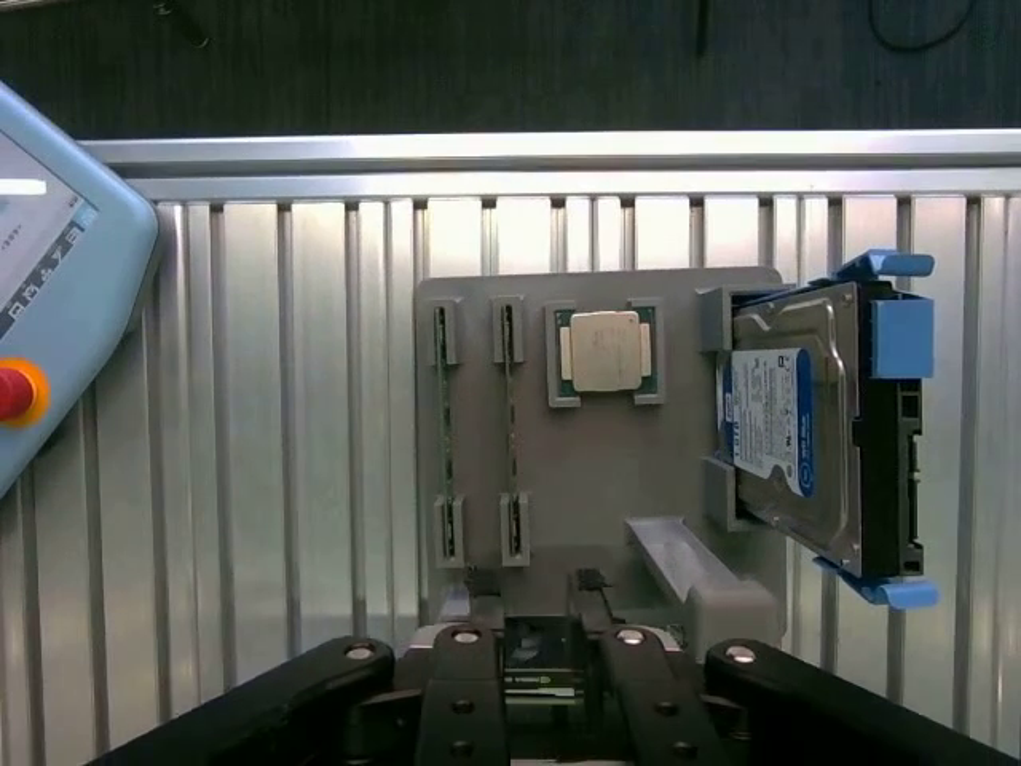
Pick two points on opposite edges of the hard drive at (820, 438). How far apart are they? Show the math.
True size ≈ 10.3 cm
Edges: (816, 553), (826, 283)
Size in pixels = √((826 - 816)² + (553 - 283)²) = 270 px
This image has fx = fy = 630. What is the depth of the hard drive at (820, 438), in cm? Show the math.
Depth = focal length × true size / size in pixels = 630 × 10.3 / 270 = 24.0 cm
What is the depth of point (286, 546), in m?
0.37
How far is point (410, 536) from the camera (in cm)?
37.0
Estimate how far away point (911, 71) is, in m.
1.22
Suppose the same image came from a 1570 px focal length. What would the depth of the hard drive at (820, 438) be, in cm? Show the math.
Depth = focal length × true size / size in pixels = 1570 × 10.3 / 270 = 59.9 cm
